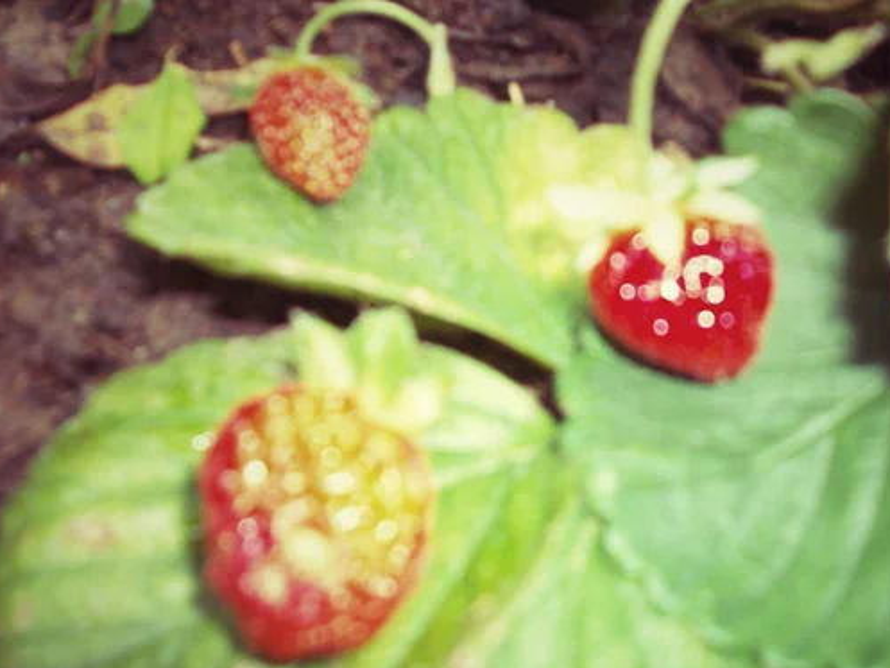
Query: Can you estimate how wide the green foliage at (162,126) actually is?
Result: 1.1 cm
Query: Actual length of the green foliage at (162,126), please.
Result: 1.7 cm
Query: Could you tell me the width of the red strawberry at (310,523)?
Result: 2.3 cm
